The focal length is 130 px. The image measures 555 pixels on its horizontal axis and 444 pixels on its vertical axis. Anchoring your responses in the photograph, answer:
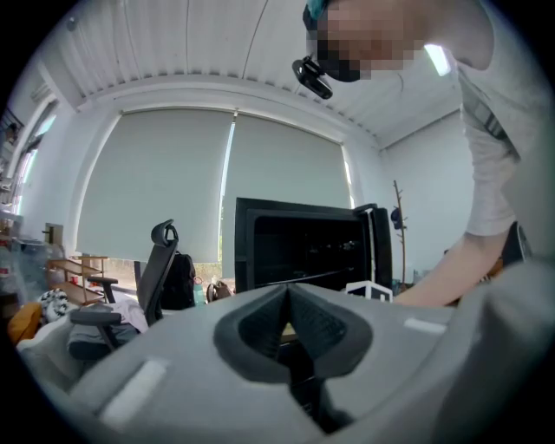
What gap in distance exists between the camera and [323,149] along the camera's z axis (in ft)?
6.667

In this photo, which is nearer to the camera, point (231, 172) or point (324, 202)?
point (231, 172)

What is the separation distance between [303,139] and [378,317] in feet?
7.641

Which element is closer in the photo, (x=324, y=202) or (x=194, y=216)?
(x=194, y=216)

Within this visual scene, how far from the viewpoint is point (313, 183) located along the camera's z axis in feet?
5.974

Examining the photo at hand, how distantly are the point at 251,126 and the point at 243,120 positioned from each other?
15.5 centimetres

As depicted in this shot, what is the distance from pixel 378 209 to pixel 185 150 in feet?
6.037

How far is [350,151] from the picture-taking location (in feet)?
6.969

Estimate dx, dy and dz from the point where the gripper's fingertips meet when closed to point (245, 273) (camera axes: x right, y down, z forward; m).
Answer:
(-0.077, 0.050, 0.129)

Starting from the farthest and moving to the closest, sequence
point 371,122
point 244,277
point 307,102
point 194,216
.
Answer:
point 371,122 → point 307,102 → point 194,216 → point 244,277

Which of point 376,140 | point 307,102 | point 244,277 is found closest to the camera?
point 244,277

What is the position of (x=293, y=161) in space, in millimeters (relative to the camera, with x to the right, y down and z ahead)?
(171, -834, 1743)

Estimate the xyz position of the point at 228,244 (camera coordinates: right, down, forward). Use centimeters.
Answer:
(-54.9, 25.4, 128.6)

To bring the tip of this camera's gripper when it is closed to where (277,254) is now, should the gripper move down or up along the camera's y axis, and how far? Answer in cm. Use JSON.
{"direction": "down", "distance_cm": 10.6}

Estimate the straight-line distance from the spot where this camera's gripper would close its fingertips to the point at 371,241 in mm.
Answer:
393

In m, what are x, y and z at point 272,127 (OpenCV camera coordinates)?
(-0.130, -1.409, 1.709)

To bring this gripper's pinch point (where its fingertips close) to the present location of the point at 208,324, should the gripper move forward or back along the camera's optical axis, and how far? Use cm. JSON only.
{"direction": "back", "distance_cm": 6.3}

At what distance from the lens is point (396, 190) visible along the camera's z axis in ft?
5.460

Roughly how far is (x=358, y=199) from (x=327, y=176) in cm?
69.7

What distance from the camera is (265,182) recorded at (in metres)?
1.534

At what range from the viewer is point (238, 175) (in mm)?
1417

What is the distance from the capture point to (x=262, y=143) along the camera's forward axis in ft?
5.240

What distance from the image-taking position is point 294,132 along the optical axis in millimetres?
1849

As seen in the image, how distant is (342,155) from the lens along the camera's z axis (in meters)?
2.228

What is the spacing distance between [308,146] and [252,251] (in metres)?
2.141

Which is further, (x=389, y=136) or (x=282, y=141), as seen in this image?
(x=389, y=136)

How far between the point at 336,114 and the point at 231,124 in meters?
1.844
